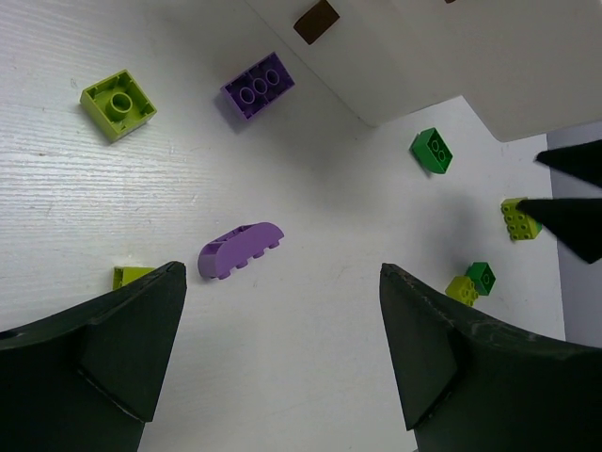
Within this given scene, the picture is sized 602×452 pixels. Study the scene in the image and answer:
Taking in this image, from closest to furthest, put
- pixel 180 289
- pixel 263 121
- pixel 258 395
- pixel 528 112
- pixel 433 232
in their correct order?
pixel 180 289 < pixel 528 112 < pixel 258 395 < pixel 263 121 < pixel 433 232

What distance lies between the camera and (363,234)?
384 mm

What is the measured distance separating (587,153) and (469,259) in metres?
0.186

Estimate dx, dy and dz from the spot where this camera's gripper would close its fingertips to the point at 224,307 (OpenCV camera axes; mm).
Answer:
(-49, 44, 139)

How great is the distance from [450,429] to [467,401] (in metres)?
0.014

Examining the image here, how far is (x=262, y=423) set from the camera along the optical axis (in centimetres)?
30.0

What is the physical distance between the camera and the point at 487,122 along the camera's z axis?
9.53 inches

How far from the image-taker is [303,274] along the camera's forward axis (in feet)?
1.099

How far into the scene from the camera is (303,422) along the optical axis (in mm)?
323

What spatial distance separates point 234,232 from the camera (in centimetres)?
29.3

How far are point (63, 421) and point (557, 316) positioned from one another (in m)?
0.794

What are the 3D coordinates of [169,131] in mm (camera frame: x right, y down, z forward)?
(-92, -73, 273)

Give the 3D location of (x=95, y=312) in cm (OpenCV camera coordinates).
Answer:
(-5.0, 2.1, 9.3)

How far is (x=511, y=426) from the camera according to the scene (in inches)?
2.44

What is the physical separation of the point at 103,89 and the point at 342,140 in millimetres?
223

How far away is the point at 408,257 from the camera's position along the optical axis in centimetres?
42.4

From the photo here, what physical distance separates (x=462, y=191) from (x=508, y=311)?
0.673 feet

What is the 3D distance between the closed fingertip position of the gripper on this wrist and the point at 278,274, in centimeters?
17.2

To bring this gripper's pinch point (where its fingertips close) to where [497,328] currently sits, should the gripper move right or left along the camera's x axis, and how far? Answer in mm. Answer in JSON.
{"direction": "right", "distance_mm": 51}

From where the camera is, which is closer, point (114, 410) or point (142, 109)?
point (114, 410)

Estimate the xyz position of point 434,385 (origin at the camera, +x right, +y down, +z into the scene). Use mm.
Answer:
(34, 38, 89)

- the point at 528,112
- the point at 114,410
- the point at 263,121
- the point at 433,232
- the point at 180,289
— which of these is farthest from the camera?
the point at 433,232

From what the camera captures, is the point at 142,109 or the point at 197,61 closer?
the point at 142,109

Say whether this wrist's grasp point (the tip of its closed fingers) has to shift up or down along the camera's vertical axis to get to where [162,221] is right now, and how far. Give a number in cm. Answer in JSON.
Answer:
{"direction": "up", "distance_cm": 2.2}

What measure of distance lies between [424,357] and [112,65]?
0.877ft

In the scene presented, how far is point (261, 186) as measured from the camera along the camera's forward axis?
316 mm

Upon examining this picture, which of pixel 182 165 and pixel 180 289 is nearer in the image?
pixel 180 289
